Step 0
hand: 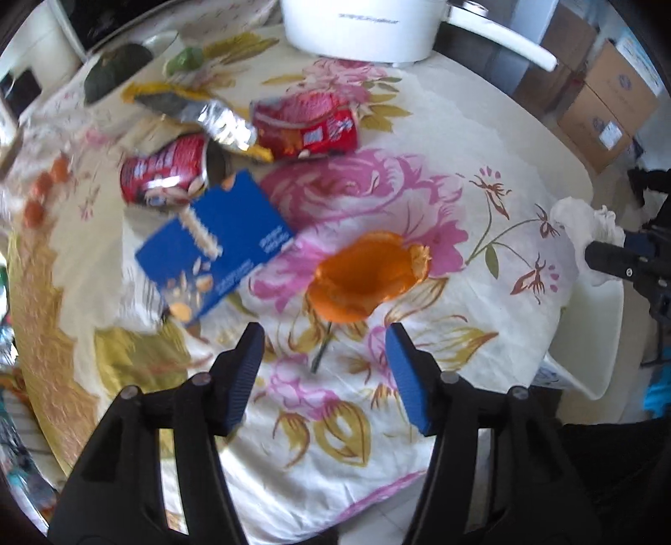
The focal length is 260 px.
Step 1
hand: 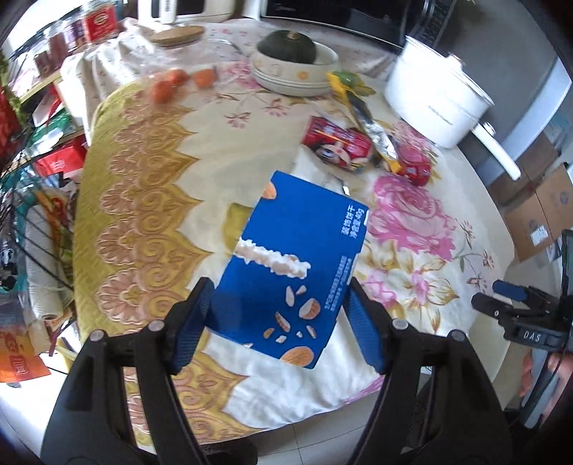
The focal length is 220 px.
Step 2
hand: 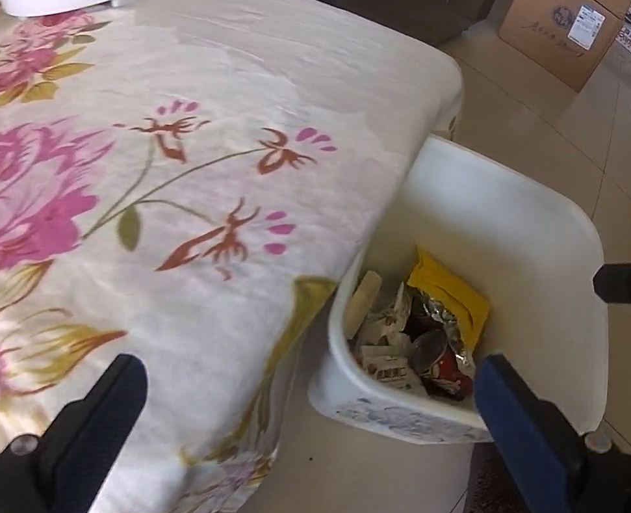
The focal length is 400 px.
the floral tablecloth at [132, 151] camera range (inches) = 8.1
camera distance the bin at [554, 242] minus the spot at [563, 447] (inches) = 11.0
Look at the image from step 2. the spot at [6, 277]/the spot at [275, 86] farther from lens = spot at [275, 86]
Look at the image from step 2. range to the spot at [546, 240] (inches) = 13.8
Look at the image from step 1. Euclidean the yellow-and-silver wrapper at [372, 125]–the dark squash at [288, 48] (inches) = 7.3
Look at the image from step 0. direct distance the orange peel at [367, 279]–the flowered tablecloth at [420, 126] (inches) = 6.7
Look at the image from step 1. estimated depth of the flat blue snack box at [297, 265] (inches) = 4.0
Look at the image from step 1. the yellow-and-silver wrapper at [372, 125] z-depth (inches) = 9.8
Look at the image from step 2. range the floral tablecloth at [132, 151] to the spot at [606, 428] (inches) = 29.0
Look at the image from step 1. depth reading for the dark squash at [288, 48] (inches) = 10.4
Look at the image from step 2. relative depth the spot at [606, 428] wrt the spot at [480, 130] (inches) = -10.5
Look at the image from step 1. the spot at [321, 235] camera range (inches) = 4.2
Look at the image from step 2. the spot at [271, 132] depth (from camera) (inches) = 8.9
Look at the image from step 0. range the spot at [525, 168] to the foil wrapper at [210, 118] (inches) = 11.8
